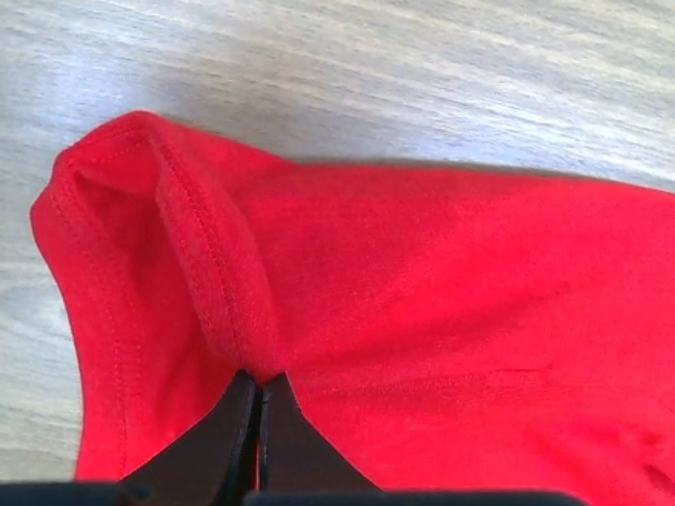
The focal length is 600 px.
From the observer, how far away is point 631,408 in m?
0.240

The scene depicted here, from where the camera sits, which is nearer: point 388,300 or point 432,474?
point 388,300

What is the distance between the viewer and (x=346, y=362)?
20.6cm

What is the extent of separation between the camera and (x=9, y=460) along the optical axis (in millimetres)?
208

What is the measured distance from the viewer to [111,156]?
183 millimetres

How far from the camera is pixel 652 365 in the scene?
0.785 ft

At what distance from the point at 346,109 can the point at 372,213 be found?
0.036 meters

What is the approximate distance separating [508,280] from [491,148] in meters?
0.047

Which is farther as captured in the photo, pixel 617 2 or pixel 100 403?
pixel 617 2

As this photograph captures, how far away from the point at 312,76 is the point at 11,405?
0.157 meters

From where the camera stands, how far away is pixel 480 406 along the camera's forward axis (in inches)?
8.83

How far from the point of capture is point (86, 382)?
198 millimetres

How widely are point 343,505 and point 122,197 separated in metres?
0.168

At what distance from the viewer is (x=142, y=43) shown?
0.189 metres

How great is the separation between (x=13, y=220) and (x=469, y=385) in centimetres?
16.9

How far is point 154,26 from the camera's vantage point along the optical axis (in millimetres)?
189

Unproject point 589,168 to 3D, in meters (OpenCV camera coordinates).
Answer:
(0.091, -0.030, 0.229)

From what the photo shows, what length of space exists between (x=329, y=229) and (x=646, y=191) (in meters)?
0.121

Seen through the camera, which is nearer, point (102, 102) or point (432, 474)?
point (102, 102)

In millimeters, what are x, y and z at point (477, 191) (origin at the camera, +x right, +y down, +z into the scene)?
(48, -21, 214)

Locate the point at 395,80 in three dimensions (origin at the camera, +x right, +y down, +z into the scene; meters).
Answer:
(0.019, -0.057, 0.208)
